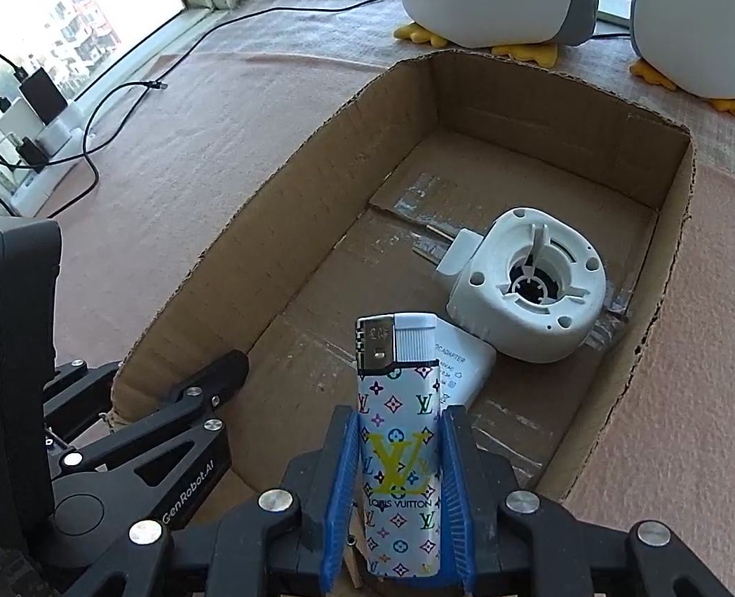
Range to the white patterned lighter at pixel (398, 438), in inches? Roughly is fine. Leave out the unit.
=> 4
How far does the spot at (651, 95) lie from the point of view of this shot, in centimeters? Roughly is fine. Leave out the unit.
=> 26
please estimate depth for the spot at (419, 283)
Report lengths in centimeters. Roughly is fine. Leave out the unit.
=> 22
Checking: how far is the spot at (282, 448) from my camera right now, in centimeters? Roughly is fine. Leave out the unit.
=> 20
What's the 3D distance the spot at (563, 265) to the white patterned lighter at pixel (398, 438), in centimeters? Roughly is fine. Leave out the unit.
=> 10
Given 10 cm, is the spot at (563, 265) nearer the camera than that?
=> No.
